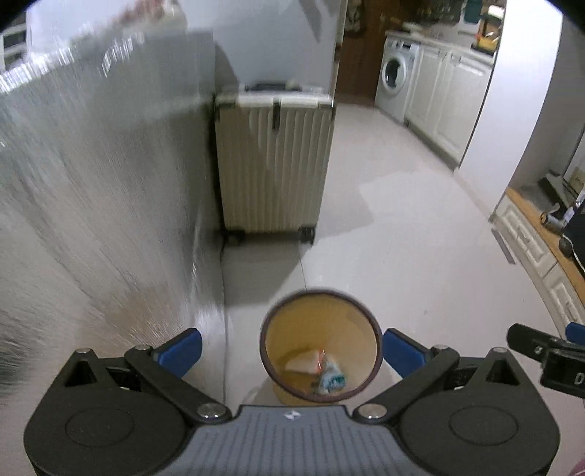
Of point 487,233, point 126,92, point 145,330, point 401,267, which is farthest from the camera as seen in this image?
point 487,233

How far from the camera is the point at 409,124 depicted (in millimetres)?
2039

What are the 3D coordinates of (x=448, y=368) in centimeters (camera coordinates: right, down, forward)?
(5.3, 3.4, 7.7)

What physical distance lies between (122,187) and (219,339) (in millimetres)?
558

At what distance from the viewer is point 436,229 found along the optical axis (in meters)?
1.168

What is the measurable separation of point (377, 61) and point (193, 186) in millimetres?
2902

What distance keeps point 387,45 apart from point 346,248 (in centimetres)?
237.4

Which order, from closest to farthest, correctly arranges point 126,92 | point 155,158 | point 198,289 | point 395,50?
point 126,92 < point 155,158 < point 198,289 < point 395,50

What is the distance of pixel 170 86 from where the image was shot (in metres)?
0.288

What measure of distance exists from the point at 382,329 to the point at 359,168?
1020mm

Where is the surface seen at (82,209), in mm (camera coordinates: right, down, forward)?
(-134, -37, 134)

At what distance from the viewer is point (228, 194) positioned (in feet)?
2.748

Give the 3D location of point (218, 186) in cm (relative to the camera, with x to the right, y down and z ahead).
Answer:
(-25.0, -27.6, 87.4)

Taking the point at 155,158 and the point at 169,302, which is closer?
the point at 155,158

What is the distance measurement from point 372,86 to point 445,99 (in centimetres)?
129.4

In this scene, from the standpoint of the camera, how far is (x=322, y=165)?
2.618 feet

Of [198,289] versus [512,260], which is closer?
[198,289]

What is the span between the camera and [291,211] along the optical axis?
0.927 m

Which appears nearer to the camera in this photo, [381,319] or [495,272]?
[381,319]

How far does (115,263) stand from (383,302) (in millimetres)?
844

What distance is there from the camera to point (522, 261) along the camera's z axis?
1.056 metres

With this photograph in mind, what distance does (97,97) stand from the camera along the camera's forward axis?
0.127m

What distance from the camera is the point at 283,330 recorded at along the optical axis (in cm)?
62.3
